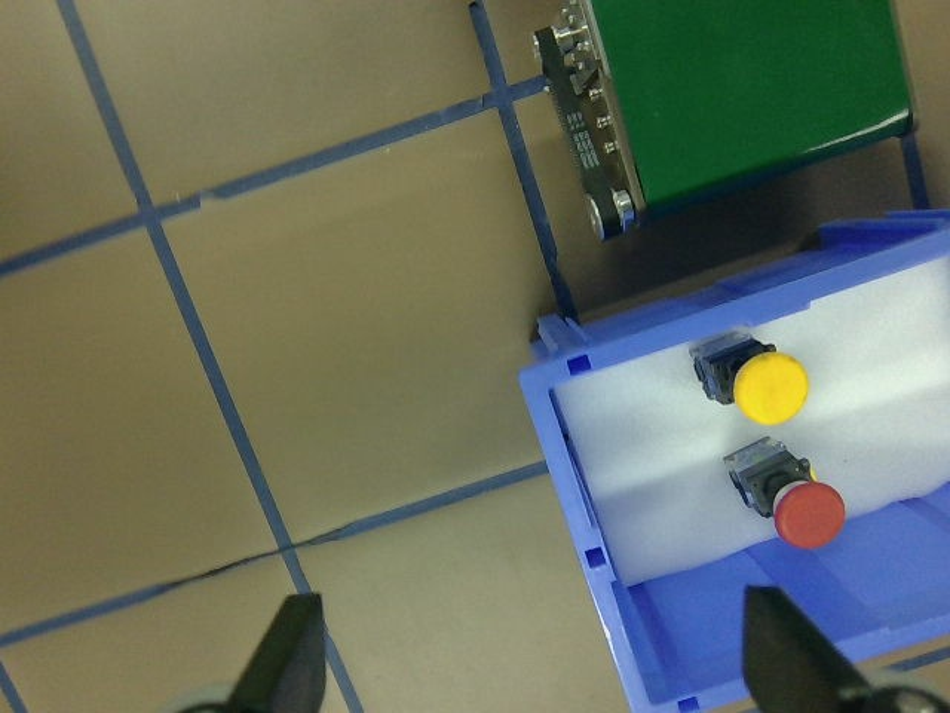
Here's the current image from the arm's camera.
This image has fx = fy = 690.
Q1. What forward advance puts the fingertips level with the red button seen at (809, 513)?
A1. That'd be 21.7 centimeters.

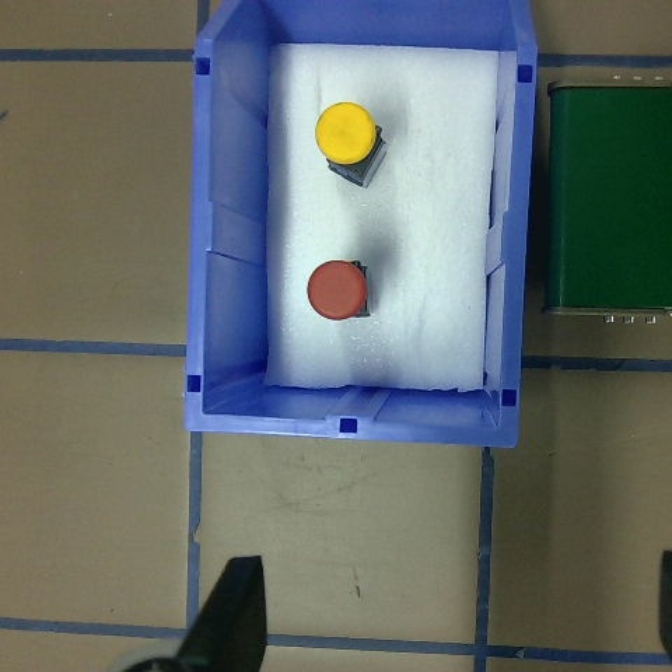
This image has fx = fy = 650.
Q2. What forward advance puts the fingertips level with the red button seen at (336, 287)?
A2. That'd be 26.4 centimeters.

